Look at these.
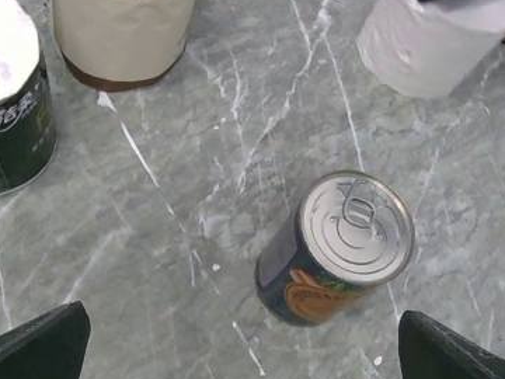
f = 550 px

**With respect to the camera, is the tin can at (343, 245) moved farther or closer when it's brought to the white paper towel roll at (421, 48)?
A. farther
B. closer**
A.

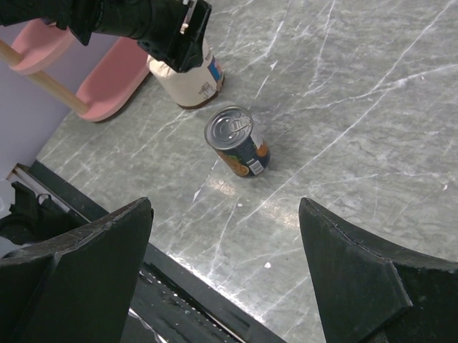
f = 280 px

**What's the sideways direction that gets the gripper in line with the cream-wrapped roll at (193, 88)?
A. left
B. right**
A.

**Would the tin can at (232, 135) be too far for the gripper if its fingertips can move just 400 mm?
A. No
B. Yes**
A.

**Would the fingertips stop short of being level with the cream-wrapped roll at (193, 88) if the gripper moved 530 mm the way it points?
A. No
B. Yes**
A.

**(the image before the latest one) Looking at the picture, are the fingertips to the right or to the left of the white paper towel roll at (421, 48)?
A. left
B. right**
A.

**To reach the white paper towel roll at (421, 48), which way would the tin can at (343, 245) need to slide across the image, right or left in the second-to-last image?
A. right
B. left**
A.

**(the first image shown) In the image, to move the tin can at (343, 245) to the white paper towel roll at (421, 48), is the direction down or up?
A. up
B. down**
A.

